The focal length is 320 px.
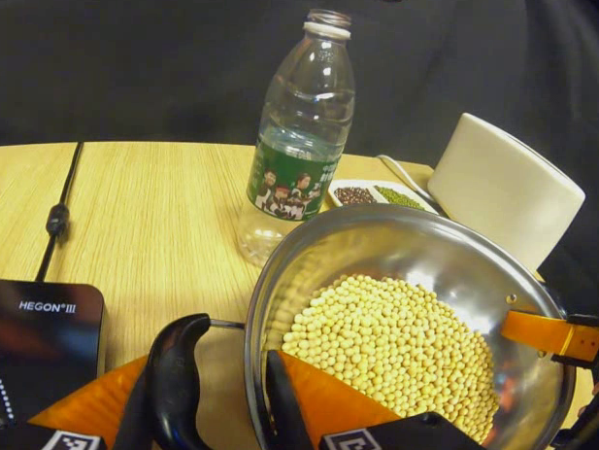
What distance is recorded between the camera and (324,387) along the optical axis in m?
0.111

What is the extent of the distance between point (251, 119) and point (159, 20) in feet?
0.693

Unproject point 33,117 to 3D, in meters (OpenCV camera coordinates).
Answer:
(-0.374, -0.188, 0.303)

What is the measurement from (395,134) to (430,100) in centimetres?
11.2

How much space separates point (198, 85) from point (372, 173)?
292 mm

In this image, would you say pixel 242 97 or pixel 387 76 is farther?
pixel 387 76

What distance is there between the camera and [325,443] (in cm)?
6.8

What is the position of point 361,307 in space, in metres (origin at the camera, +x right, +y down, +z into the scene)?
(0.049, 0.068, 0.221)

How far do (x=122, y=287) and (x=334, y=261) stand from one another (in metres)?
0.161

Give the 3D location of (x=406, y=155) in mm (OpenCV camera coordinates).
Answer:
(227, -156, 599)

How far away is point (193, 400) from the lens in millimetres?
99

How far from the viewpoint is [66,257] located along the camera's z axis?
8.07 inches

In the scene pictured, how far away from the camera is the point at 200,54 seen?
0.338m

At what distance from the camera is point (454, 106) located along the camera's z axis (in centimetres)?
54.3

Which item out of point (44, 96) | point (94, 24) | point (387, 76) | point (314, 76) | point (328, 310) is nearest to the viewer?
point (314, 76)

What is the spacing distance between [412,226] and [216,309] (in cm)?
16.9

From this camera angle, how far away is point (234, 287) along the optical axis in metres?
0.242

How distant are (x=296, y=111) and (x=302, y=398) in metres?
0.165

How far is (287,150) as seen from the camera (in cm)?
18.6

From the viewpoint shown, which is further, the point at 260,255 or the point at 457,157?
the point at 457,157

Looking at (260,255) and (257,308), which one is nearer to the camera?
(257,308)

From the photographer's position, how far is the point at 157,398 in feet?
0.303

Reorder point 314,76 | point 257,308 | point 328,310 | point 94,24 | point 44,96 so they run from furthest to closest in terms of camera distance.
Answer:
point 44,96 > point 94,24 > point 328,310 > point 314,76 > point 257,308
